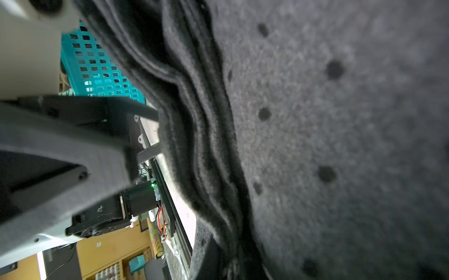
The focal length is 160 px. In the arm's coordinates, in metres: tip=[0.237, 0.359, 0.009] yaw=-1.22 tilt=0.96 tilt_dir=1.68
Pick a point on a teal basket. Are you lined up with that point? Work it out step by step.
Teal basket: pixel (95, 77)
Going straight down, the gripper lands at: (227, 228)
Offset right in the image ≈ -0.295 m
Offset up in the image ≈ 0.097 m
Image right, in the arm's axes = (cos(yaw), sin(yaw)) = (cos(-1.22), sin(-1.22)) = (0.344, -0.939)
Image up, in the arm's axes = (-sin(yaw), cos(yaw)) = (0.939, 0.344)
Move = offset right × image right + offset up × image up = -0.295 × (0.344, -0.939) + 0.097 × (0.939, 0.344) = (-0.010, 0.310) m
Target = tip + move = (0.237, 0.359) + (-0.010, 0.310) = (0.227, 0.669) m
Distance to move = √((-0.010)² + 0.310²) = 0.310 m
Lined up (within 0.02 m)? 0.310 ≥ 0.02, so no
